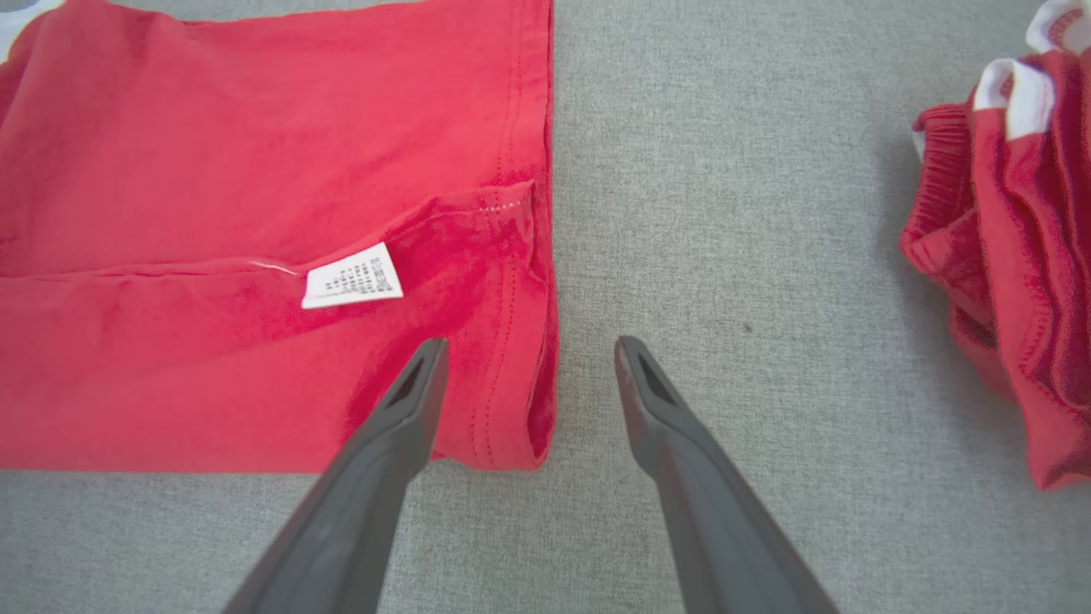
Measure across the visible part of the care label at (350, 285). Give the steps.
Physical size ~ 1.4 cm
Endpoints: (347, 257), (352, 301)
Size in pixels = sqrt((352 - 347)**2 + (301 - 257)**2) = 44 px
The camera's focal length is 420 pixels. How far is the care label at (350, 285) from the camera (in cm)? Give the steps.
Depth = focal length * physical size / size in pixels = 420 * 1.4 / 44 = 13.4 cm
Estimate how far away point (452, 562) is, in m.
0.136
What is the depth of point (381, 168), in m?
0.171
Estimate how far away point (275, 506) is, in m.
0.144
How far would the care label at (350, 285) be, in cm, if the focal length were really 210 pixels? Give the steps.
Depth = focal length * physical size / size in pixels = 210 * 1.4 / 44 = 6.7 cm
